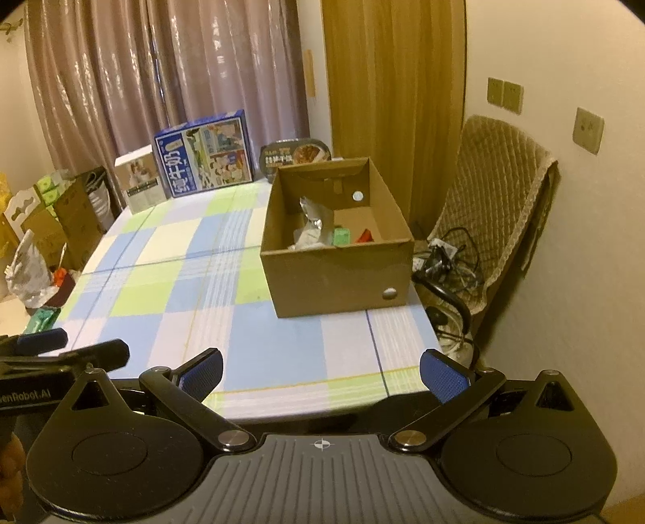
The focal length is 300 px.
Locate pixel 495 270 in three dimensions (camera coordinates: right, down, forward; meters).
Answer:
(0.519, -0.024, 0.795)

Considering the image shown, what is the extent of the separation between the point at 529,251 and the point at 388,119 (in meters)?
0.63

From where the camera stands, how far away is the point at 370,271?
42.6 cm

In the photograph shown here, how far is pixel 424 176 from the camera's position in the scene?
1.08 m

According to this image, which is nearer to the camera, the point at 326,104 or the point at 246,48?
the point at 326,104

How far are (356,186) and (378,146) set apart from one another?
1.320 ft

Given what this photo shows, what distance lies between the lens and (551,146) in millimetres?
556

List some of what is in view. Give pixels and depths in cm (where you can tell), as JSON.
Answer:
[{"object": "blue milk carton box", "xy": [206, 155], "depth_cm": 81.3}, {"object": "black instant-meal bowl", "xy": [296, 157]}, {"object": "checked table", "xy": [169, 274], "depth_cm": 60.3}, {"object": "padded chair", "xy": [496, 209], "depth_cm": 77.2}, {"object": "silver foil packet", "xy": [315, 211], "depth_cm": 54.8}, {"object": "open cardboard box", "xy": [339, 278], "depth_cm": 43.1}]

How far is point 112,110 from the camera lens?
1.30 m

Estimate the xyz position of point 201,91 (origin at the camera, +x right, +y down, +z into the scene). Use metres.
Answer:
(-0.696, -1.088, 1.408)

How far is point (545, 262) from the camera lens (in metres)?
0.69

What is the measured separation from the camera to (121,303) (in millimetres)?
544

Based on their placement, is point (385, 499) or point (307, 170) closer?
point (385, 499)

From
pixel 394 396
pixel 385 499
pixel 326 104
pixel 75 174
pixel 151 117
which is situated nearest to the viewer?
pixel 385 499

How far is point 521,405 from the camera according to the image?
0.06 m

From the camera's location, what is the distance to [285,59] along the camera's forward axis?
4.373 ft

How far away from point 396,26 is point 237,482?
108.8 cm

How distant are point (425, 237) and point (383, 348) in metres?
0.96
